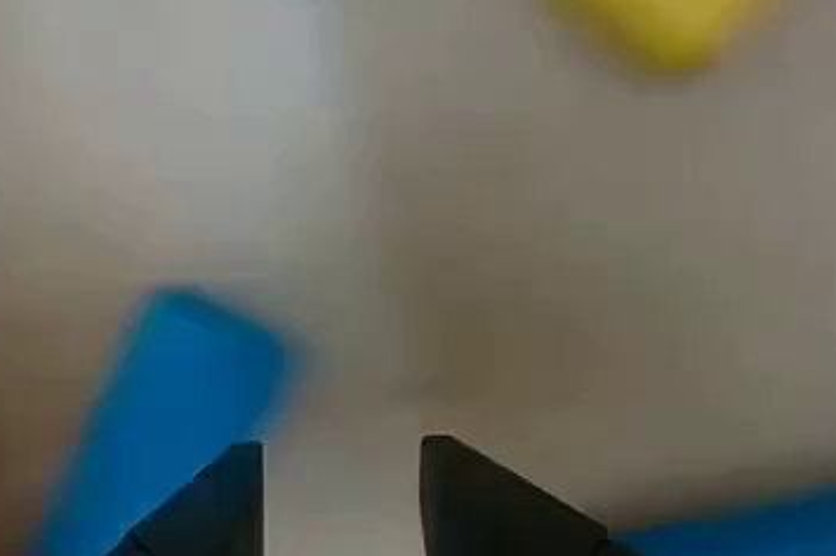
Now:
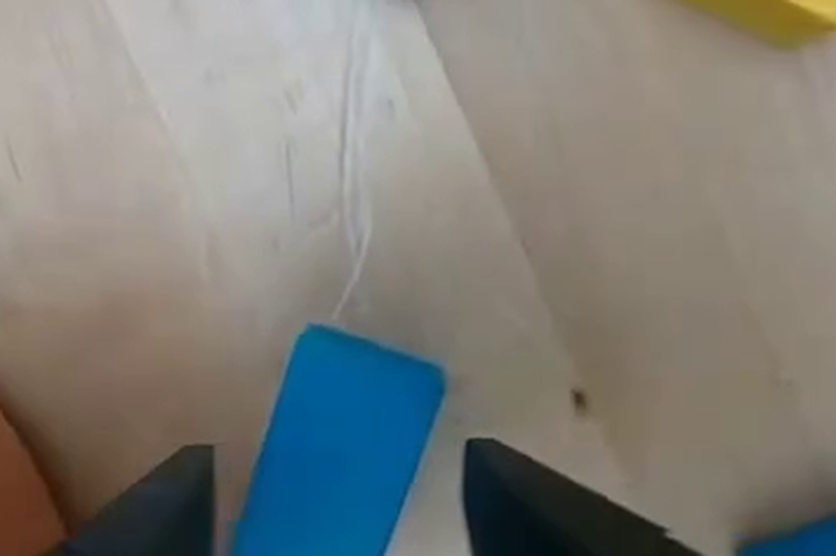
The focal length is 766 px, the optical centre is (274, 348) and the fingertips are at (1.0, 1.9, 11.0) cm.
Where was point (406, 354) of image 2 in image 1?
[261, 329]
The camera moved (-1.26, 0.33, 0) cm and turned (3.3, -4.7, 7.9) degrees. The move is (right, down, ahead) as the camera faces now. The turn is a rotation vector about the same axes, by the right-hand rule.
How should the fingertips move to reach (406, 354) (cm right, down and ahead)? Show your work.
Same point in image 1: (261, 329)
Lens distortion: small
Corrected for the turn = (261, 329) rotated by (-3.3, 4.7, -7.9) degrees = (324, 371)
Parallax in x = 324 − 406 = -82 px
Pixels from centre = 324 − 274 = 50 px
Depth = (focal length × move right − pixels from centre × move ahead) ÷ parallax = (766 × (-1.26) − 50 × 0) ÷ (-82) = (-965.16 − 0) ÷ (-82) = -965.16 ÷ (-82) = 11.8 cm
Right of the camera = (x − centre x) × depth ÷ focal length = (406 − 274) × 11.8 ÷ 766 = 2.0 cm
Down from the camera = (y − centre y) × depth ÷ focal length = (354 − 348) × 11.8 ÷ 766 = 0.1 cm
From the fingertips = (right, down, depth) − fingertips = (2.0, 0.1, 11.8) − (1.0, 1.9, 11.0) = (1.0, -1.8, 0.8) cm
If I closed now, would that point be between the fingertips? maybe
